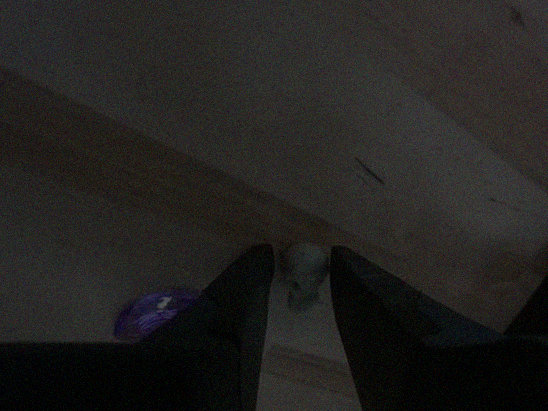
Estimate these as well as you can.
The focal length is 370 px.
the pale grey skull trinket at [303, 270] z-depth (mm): 107
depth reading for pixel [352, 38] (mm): 91
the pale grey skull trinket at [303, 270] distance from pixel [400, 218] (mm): 34
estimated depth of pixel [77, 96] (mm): 79
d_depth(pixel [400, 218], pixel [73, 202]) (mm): 28
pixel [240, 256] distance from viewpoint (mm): 103
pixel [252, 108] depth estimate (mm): 90
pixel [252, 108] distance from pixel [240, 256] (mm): 40
